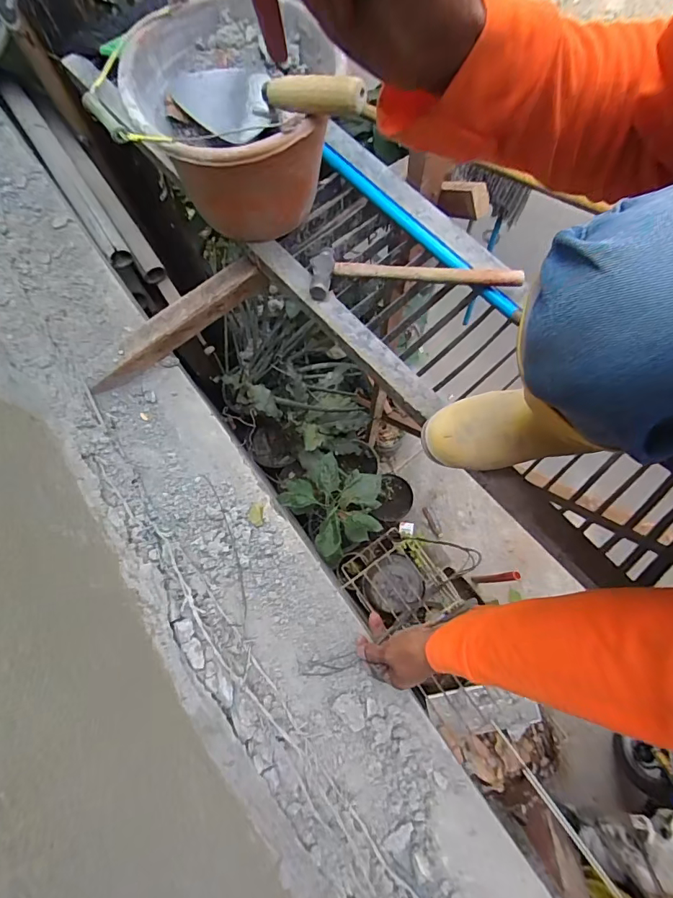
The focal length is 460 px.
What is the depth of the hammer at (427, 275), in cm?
67.8
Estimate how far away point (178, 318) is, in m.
0.729
